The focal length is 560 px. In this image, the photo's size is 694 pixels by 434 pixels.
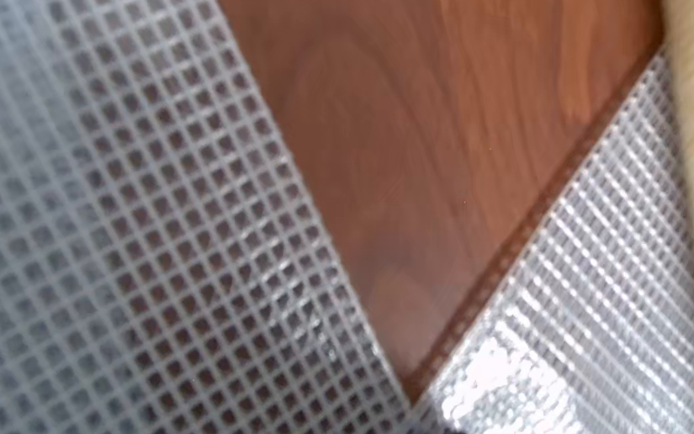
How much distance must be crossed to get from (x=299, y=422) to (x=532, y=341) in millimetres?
43

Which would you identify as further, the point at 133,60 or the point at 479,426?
the point at 479,426

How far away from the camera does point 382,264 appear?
96 millimetres

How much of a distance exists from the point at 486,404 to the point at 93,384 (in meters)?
0.062

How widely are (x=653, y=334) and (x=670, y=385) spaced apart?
1.2 cm

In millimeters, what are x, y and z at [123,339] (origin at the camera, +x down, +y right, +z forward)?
(15, -30, 89)

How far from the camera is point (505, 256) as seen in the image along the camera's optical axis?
0.332 feet

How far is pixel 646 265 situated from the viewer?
0.108m

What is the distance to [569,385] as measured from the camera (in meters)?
0.108

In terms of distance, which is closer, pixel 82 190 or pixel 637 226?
pixel 82 190

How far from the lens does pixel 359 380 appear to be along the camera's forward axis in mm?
98

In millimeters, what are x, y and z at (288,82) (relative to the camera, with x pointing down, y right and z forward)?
(-20, -8, 88)

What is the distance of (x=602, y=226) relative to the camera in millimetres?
105

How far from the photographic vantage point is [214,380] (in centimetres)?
9.3

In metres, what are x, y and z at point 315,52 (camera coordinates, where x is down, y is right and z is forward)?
(-0.024, -0.005, 0.088)

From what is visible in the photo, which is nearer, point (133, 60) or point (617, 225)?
point (133, 60)

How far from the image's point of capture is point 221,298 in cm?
9.1

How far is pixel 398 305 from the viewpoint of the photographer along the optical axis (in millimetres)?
98

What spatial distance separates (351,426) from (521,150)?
0.052 metres

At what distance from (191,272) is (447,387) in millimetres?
46
